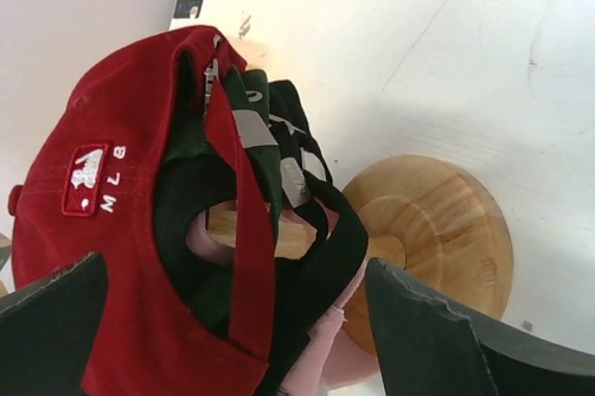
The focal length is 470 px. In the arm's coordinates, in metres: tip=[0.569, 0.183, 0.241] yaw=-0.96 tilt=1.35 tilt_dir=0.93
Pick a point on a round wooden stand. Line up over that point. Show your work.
Round wooden stand: pixel (433, 221)
Where the gripper would land: (541, 307)
Error right in the picture ≈ -0.046 m
Error up in the picture ≈ 0.058 m
Picture right, in the arm's axes = (cos(yaw), sin(yaw)) = (cos(-0.96), sin(-0.96)) = (0.574, -0.819)
Picture up, in the arm's axes = (-sin(yaw), cos(yaw)) = (0.819, 0.574)
Move = error right * picture right + error up * picture up = -0.046 * (0.574, -0.819) + 0.058 * (0.819, 0.574) = (0.021, 0.071) m
Goal = tip + move = (0.569, 0.183) + (0.021, 0.071) = (0.590, 0.254) m
Length of the move = sqrt(0.021^2 + 0.071^2) = 0.074 m
Lined up before the move (within 0.02 m)? 0.074 >= 0.02, so no
